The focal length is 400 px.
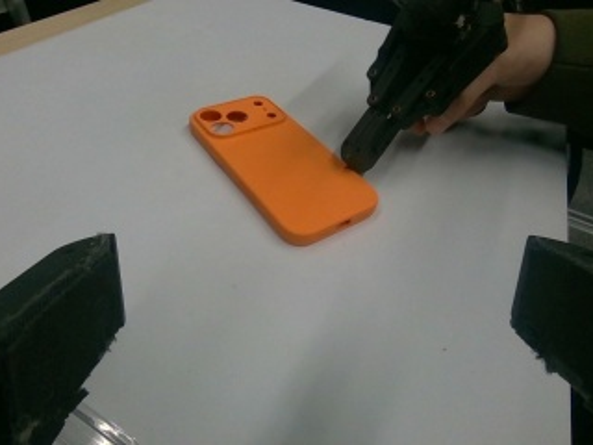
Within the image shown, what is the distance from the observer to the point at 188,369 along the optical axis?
17.8 cm

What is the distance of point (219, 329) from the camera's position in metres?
0.19

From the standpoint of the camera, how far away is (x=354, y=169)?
0.28 meters

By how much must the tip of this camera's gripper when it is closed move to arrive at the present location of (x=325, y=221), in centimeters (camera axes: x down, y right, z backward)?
(-0.7, 1.1, -12.7)

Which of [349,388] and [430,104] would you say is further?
[430,104]

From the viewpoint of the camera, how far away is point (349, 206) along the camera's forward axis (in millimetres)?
252

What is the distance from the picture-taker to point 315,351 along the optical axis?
0.19 meters

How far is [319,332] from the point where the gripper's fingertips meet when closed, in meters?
0.10

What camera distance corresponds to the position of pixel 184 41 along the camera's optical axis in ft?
1.39

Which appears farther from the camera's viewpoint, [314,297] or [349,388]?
[314,297]

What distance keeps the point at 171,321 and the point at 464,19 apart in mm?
243

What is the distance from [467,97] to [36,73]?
358 mm

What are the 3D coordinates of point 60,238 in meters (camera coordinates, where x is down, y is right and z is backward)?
(0.009, -0.134, -0.220)

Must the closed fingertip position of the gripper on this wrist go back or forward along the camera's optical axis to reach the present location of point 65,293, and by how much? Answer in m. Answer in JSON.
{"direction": "back", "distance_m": 0.048}

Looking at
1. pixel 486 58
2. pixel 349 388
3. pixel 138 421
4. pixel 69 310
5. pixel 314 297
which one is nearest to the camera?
pixel 69 310

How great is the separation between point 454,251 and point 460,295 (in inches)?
1.32

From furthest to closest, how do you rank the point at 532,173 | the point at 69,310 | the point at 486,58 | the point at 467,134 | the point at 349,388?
the point at 467,134, the point at 532,173, the point at 486,58, the point at 349,388, the point at 69,310

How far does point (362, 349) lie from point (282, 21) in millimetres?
429

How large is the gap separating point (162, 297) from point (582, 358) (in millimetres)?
176

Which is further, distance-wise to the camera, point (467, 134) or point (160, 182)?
point (467, 134)

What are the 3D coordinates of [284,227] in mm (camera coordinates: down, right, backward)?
(3, -7, -233)

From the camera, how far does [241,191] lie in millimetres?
266

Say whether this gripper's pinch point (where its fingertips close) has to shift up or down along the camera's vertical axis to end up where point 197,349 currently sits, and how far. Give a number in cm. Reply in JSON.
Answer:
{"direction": "down", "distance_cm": 5.3}

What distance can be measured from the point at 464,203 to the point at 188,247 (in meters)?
0.19

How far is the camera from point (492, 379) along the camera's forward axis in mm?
194

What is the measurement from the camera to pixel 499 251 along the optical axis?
0.26 meters

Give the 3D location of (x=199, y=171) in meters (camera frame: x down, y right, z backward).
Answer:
(-0.035, -0.068, -0.276)
